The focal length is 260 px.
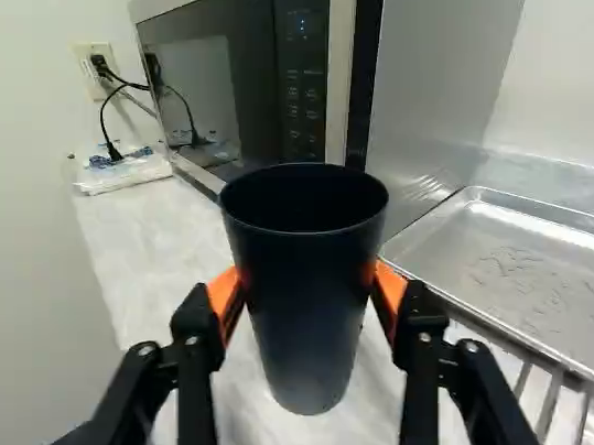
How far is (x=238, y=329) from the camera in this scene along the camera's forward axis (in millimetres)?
256

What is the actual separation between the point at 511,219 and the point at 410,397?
0.46 metres

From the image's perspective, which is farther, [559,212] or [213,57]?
[559,212]

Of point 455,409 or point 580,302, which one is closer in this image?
point 455,409

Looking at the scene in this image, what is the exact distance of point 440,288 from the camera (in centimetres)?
29.2

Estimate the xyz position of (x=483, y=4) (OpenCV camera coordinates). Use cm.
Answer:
(19.9, -23.3, 26.3)

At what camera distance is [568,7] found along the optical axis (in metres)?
0.34

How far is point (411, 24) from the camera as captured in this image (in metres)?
0.20

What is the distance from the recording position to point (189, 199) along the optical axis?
506 millimetres

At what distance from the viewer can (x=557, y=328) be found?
243 mm

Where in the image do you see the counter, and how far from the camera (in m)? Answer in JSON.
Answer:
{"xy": [239, 408], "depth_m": 0.198}

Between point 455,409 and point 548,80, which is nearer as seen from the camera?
point 455,409

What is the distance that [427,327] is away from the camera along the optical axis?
116 millimetres

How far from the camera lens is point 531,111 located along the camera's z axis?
41.5 cm

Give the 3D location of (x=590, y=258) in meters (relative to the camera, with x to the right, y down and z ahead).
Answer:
(0.396, 0.049, 0.330)

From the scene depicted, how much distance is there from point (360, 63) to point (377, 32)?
2.4 cm

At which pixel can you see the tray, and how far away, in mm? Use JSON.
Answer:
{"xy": [539, 266], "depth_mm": 322}

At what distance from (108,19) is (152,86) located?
0.21 metres

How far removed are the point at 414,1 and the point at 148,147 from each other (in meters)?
0.65
